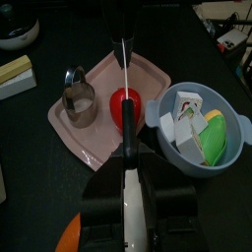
(1) How much distance lies between the spot at pixel (19, 112) and the pink tray located at (94, 149), point to point in millimetres? No need to be exact. Just the number.
Solution: 163
(2) Please verify whether the lens is less than 120 mm from the pink tray located at (94, 149). Answer yes or no.
Solution: no
(3) Which is at less depth: the spot at pixel (144, 38) or the spot at pixel (19, 112)?
Solution: spot at pixel (19, 112)
